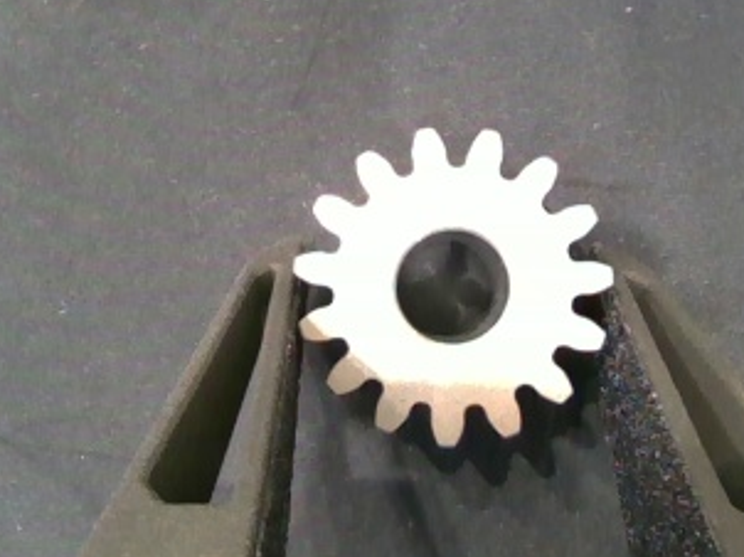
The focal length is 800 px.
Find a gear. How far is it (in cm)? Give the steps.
Pixel: (452, 363)
Endpoints: (332, 299), (606, 267)
Span in pixels = √((606 - 332)² + (299 - 267)²) = 276 px
Physical span ≈ 3.9 cm
Distance = focal length · physical span / span in pixels = 800 · 3.9 / 276 = 11.3 cm
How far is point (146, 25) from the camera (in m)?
0.134
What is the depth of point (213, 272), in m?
0.133
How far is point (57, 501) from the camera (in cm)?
13.5
